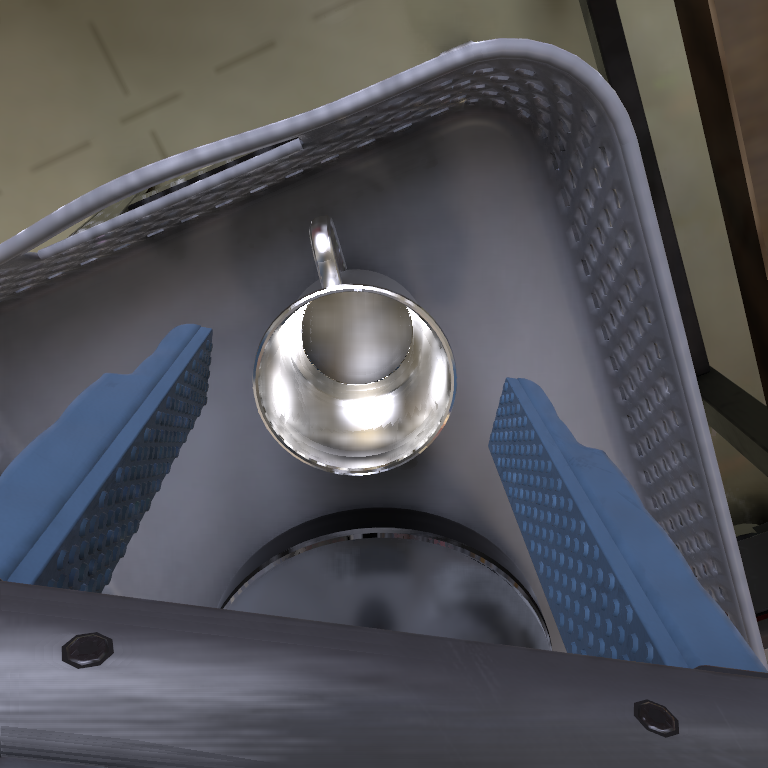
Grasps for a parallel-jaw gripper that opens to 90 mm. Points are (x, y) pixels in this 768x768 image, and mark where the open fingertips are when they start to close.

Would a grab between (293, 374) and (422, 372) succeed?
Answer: No

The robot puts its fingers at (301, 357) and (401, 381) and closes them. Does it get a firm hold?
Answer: No

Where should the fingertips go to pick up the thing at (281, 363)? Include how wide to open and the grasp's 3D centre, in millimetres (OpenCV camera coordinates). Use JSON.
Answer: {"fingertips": [[231, 349], [479, 357]], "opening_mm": 84, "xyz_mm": [-9, -10, 235]}

